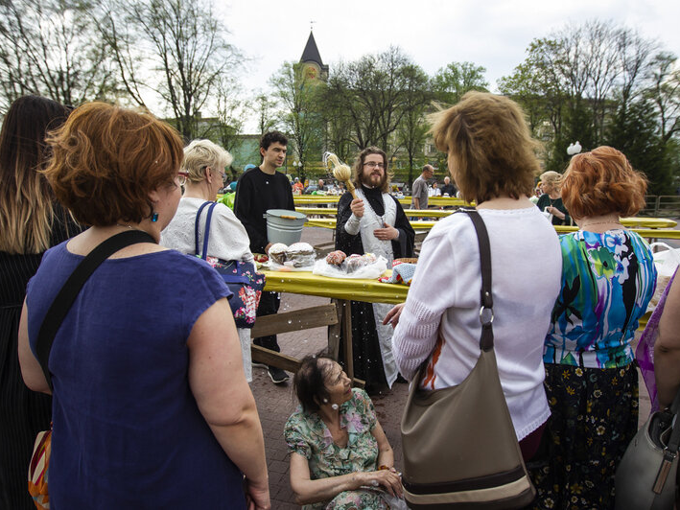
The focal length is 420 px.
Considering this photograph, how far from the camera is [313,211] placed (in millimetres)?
10763

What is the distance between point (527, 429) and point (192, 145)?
2338mm

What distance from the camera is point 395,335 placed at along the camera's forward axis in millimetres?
1316

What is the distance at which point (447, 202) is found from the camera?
17.0 m

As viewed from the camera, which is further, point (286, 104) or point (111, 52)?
point (286, 104)

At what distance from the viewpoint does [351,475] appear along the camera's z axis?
1.99 metres

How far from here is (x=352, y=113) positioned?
38449 millimetres

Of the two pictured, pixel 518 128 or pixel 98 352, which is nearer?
pixel 98 352

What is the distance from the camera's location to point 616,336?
1559 millimetres

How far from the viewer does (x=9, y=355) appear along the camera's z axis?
1.49m

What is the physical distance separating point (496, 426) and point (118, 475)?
942 mm

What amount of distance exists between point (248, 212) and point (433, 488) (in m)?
3.27

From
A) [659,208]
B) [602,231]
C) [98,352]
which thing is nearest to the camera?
[98,352]

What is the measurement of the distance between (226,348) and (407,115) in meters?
42.9

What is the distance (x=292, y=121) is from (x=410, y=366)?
141 feet

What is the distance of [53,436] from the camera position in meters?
1.14

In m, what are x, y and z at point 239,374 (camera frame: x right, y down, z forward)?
(-0.24, 0.29, 1.02)

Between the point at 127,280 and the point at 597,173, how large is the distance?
1691mm

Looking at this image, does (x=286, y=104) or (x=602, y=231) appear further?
(x=286, y=104)

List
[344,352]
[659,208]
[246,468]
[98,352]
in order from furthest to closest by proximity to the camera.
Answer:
[659,208], [344,352], [246,468], [98,352]

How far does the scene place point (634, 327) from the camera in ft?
5.27

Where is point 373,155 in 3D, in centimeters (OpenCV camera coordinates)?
(29, -86, 362)

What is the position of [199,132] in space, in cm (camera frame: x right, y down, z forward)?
(-963, -844, 2925)
